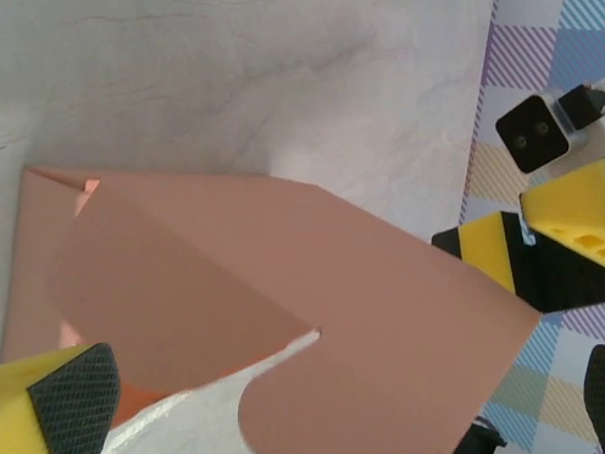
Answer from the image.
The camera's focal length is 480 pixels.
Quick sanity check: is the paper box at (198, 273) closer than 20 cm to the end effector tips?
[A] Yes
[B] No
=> A
